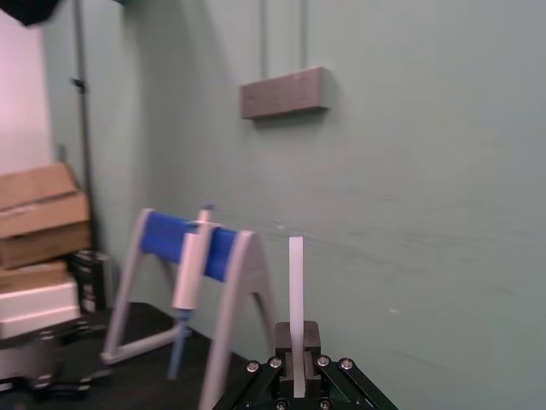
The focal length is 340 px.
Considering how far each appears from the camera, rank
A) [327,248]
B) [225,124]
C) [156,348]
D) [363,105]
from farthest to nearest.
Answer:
[225,124] > [327,248] > [363,105] > [156,348]

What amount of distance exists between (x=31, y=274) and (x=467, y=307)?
1723 millimetres

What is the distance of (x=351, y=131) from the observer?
727 millimetres

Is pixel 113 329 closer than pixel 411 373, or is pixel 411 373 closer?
pixel 113 329

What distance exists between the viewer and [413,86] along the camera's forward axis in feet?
2.068

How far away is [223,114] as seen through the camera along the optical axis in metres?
1.005

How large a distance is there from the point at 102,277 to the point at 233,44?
125.2cm

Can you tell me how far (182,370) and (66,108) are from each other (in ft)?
6.351

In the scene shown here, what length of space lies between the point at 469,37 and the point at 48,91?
2.435m

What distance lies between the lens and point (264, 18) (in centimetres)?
86.0

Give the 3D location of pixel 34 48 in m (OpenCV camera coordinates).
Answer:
(-1.524, -1.022, 2.098)

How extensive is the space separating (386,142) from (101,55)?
4.840 feet

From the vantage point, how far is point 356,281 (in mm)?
752

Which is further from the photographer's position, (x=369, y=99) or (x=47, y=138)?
(x=47, y=138)

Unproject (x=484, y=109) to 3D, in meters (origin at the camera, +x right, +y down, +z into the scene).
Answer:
(0.348, -0.169, 0.557)

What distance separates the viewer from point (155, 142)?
1287mm

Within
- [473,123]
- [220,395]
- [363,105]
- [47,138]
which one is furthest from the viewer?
[47,138]

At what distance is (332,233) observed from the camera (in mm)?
783

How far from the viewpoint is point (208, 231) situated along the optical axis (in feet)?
1.511

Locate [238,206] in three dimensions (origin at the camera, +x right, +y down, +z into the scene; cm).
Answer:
(-11.2, -1.3, 99.8)

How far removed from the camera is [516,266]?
546 mm

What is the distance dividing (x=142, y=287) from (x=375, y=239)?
3.891 feet

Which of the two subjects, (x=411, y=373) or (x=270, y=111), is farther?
(x=270, y=111)
